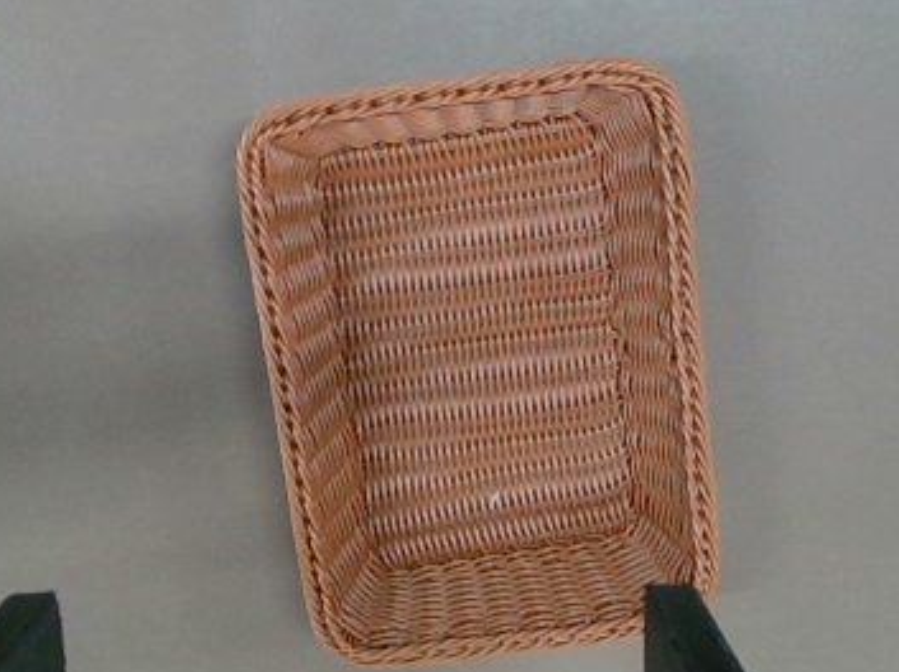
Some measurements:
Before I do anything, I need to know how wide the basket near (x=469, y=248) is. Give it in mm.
240 millimeters
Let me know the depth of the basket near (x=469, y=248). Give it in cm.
59.7 centimeters
